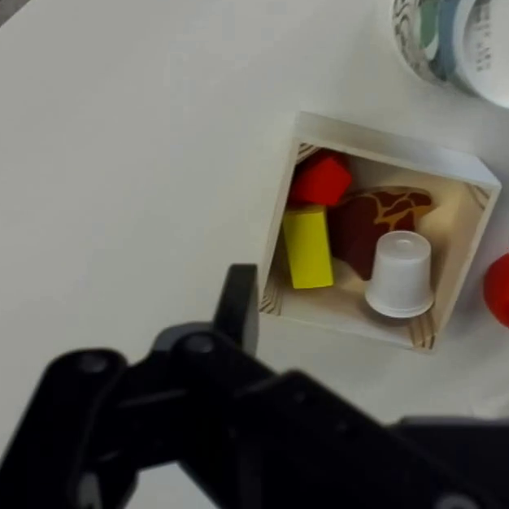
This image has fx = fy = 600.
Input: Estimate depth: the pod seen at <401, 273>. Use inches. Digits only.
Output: 15.9
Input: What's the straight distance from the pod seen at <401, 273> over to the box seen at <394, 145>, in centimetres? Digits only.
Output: 8.6
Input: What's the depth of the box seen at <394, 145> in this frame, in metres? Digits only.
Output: 0.390
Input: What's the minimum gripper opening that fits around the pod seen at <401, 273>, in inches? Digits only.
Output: 1.6
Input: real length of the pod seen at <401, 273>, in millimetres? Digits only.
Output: 62
